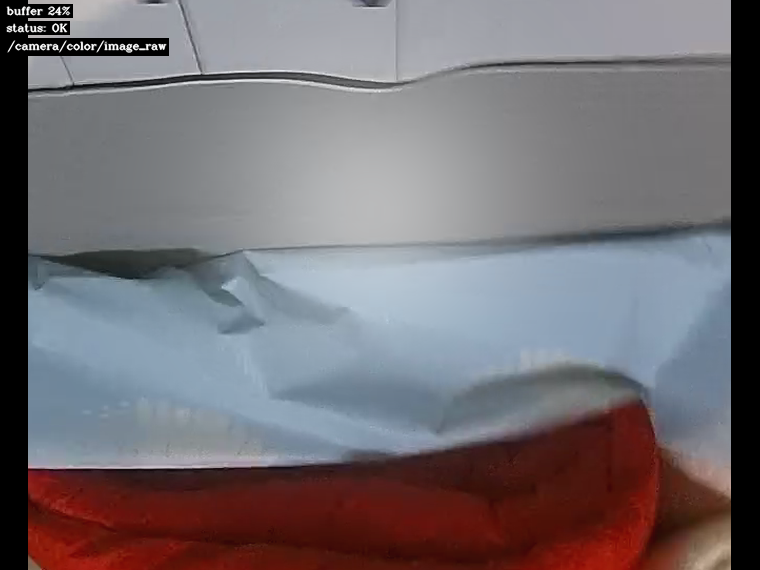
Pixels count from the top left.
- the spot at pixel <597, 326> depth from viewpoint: 27.3 in
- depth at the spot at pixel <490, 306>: 27.8 in
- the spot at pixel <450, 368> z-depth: 28.2 in
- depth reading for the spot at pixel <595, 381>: 27.7 in
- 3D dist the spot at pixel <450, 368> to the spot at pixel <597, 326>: 5.5 in
